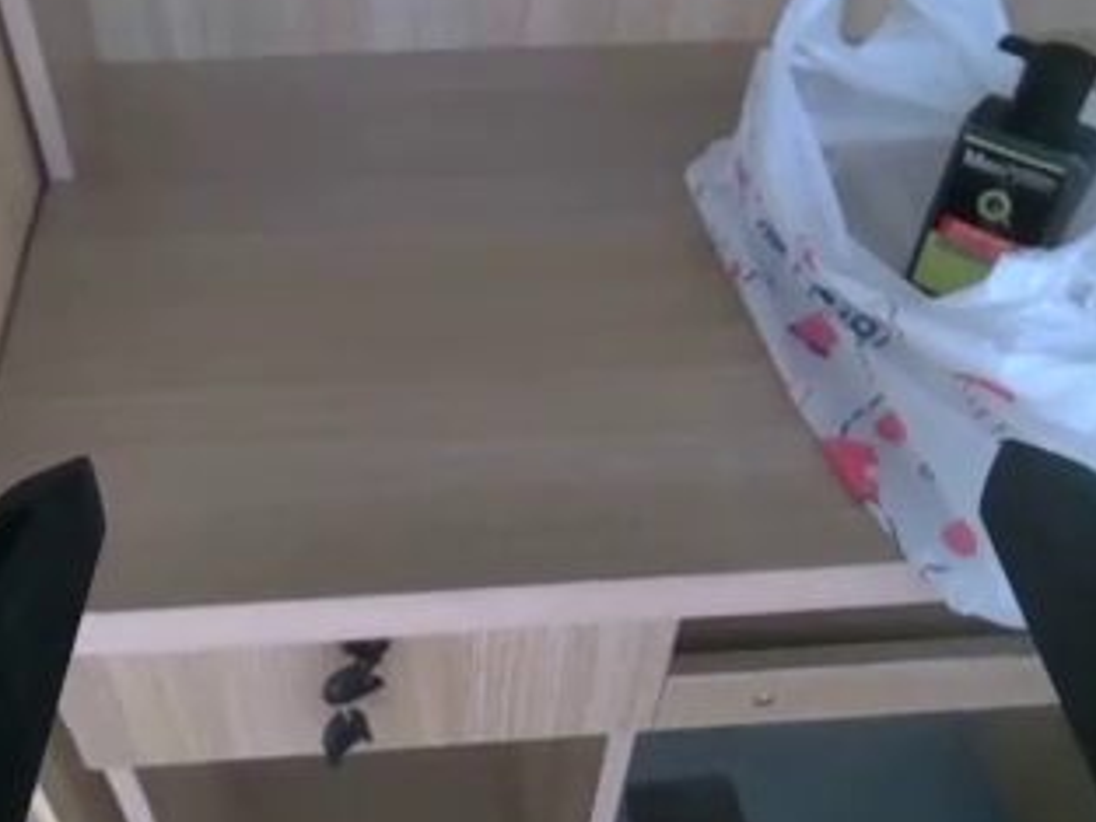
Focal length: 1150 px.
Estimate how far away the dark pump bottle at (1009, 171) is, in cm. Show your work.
Physical size: about 6.2 cm
Edge pixels: (957, 147), (1078, 203)
Size in pixels = sqrt((1078 - 957)^2 + (203 - 147)^2) = 133 px
Depth = focal length * physical size / size in pixels = 1150 * 6.2 / 133 = 53.6 cm
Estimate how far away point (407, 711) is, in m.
0.56
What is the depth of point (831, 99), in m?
0.65
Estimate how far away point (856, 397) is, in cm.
50.7
